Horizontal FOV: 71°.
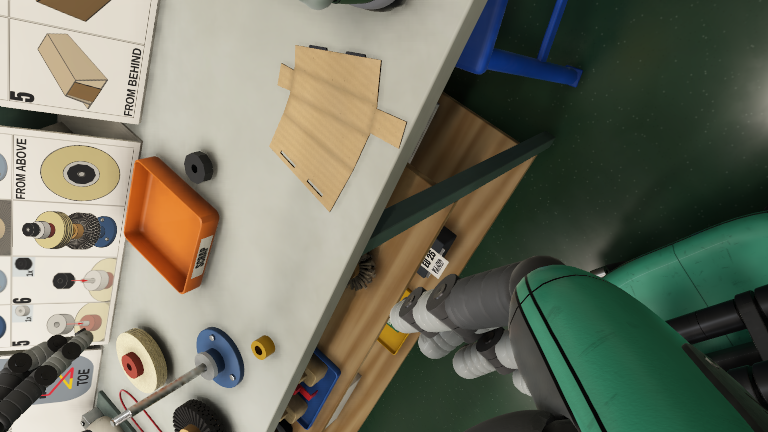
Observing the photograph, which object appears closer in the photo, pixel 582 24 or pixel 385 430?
pixel 582 24

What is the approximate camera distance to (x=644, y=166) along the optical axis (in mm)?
1165

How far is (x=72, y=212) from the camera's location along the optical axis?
0.733 meters

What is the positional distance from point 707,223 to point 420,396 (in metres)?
0.997

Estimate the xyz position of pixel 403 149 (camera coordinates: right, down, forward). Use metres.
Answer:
(0.018, -0.061, 0.491)

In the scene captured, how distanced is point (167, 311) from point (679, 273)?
2.802 feet

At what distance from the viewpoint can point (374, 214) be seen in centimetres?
53.8

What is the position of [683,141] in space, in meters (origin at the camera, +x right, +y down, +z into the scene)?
(0.620, -0.154, 1.110)

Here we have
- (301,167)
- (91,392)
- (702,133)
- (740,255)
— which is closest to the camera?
(301,167)

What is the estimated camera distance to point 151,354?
805mm

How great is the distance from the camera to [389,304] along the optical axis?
40.05 inches

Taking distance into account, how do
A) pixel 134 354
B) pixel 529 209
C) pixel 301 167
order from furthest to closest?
pixel 529 209 → pixel 134 354 → pixel 301 167

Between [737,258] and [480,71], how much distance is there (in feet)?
1.730

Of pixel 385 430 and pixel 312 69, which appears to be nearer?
pixel 312 69

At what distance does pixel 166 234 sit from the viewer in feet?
2.402

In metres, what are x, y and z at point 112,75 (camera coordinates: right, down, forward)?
(-0.325, -0.168, 0.641)

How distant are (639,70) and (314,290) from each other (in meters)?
0.888

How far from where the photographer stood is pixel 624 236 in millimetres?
1230

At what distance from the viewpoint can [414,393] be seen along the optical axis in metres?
1.737

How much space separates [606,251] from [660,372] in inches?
49.92

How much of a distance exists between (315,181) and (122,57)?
0.958ft

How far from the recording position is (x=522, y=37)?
123.2 centimetres

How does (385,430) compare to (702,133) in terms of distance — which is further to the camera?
(385,430)
